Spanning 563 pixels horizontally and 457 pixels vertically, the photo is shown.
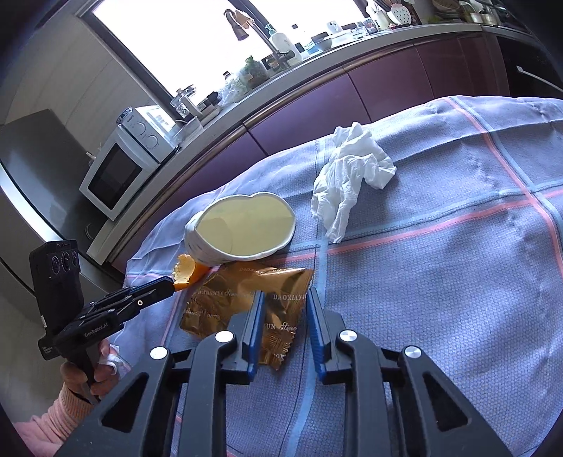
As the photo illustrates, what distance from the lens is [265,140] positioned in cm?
55.5

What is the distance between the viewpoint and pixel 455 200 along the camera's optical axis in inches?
4.21

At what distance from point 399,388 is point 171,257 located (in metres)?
0.317

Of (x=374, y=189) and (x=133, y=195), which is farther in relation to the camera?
(x=133, y=195)

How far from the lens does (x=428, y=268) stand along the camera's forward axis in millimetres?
99

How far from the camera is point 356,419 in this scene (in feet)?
0.135

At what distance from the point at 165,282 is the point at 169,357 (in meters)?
0.148

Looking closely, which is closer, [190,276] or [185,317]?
[185,317]

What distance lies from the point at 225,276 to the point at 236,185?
0.167 meters

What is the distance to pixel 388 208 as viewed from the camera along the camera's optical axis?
0.452ft

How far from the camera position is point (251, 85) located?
0.814m

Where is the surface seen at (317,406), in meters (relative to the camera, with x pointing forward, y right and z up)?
(0.088, 0.018, -0.085)

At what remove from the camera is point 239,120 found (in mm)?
502

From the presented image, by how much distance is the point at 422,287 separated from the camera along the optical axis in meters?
0.096

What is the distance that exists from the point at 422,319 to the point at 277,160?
235mm

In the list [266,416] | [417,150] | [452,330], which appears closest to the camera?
[452,330]

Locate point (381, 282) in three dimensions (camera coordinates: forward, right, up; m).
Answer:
(0.112, 0.056, -0.023)

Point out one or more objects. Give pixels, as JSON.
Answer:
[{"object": "gold wrapper", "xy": [246, 299]}]
